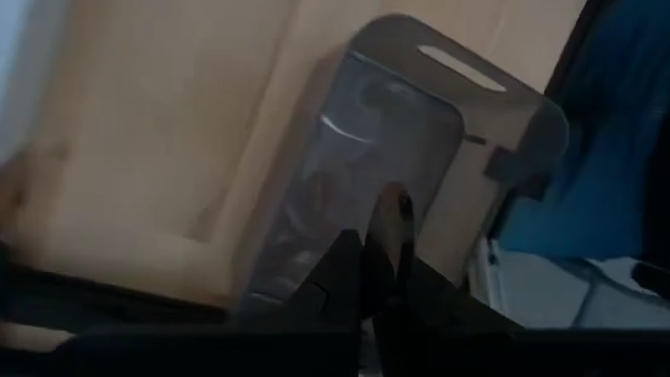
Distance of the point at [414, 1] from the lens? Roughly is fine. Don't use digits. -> Twenty-six centimetres.
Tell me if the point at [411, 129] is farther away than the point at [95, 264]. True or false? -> True.
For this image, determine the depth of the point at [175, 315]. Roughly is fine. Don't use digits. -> Twenty-six centimetres.
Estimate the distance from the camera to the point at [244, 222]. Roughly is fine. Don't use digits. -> Twenty-seven centimetres.
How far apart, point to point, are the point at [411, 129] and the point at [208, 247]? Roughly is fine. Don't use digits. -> Sixteen centimetres.
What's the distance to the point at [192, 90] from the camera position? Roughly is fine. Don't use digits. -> Twenty-four centimetres.
